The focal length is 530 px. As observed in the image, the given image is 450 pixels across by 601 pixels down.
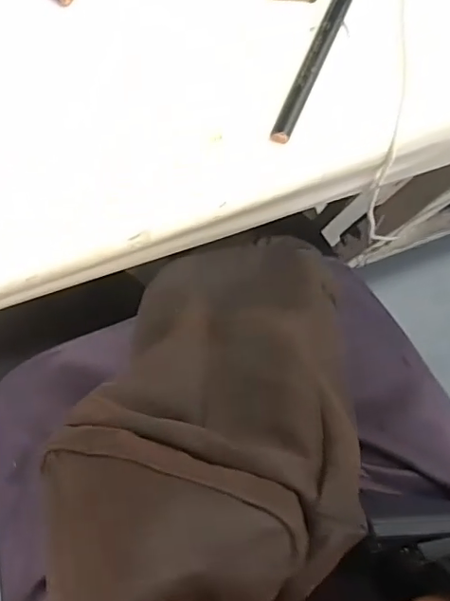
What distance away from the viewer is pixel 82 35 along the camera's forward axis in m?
0.29

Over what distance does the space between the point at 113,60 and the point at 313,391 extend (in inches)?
8.00

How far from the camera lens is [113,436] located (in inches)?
7.10

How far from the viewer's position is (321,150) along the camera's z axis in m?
0.29

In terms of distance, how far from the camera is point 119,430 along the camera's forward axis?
0.18m

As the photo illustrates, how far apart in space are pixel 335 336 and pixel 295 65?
0.466ft

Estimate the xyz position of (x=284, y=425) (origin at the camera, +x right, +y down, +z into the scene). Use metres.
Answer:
(0.022, 0.049, 0.209)

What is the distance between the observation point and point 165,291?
0.31 meters

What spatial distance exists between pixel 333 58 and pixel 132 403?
20.8 centimetres

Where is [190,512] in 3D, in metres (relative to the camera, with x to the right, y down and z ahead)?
(-0.011, 0.066, 0.160)

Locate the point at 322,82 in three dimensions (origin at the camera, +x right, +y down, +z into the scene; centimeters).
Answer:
(4.7, -10.9, 29.5)

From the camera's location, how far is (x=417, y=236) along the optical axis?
107.9 centimetres

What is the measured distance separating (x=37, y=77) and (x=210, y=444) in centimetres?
22.2

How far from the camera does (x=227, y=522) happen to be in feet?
0.52

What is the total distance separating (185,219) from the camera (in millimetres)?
285

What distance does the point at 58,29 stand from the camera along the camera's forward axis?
0.29 m

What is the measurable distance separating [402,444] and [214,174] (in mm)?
238

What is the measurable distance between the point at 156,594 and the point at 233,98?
24.1cm
